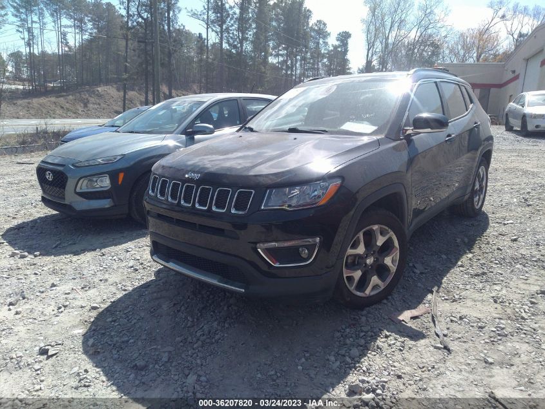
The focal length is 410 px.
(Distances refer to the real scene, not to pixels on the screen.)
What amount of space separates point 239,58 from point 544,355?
4610cm

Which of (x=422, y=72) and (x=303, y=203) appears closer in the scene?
(x=303, y=203)

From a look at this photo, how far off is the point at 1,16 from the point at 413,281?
4039 centimetres

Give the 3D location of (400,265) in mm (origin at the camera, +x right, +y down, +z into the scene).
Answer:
(1043, 499, 3325)

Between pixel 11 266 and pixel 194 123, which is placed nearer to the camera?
pixel 11 266

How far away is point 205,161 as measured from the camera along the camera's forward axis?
3.09m

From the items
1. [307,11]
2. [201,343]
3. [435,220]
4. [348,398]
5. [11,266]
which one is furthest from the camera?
[307,11]

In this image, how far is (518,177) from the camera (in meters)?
7.54

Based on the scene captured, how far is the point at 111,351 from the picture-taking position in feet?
9.28

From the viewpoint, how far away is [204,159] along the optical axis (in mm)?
3126

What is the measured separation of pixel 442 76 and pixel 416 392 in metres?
3.56

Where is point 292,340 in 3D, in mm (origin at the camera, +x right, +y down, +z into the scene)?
(143, 962, 2883)

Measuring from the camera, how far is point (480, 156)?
16.6ft

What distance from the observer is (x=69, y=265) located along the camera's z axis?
13.9 ft

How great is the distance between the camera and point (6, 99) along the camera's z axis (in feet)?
78.7

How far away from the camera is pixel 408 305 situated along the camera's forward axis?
332cm

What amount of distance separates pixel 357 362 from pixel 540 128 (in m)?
14.9

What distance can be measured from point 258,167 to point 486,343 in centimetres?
199

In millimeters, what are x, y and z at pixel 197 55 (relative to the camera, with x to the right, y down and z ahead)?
(-9247, -18326, 50179)

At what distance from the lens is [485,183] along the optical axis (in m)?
5.48

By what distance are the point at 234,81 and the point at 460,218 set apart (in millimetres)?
43878

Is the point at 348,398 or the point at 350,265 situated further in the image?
the point at 350,265

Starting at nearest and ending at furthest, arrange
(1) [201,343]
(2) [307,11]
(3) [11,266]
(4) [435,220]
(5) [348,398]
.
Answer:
(5) [348,398], (1) [201,343], (3) [11,266], (4) [435,220], (2) [307,11]
